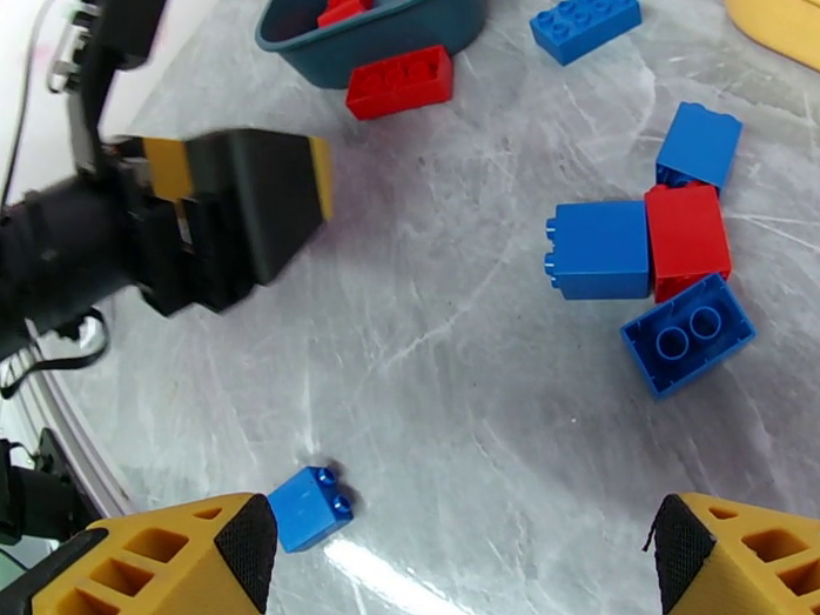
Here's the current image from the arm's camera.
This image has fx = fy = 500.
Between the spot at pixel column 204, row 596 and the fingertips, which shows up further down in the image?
the spot at pixel column 204, row 596
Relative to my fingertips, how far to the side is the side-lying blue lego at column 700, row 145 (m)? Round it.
0.10 m right
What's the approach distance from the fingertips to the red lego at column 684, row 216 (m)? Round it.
0.12 m
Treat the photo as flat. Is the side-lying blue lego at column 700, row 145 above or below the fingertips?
above
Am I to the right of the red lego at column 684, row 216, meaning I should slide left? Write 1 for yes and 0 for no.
0
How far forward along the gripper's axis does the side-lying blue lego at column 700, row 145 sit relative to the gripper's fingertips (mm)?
140 mm
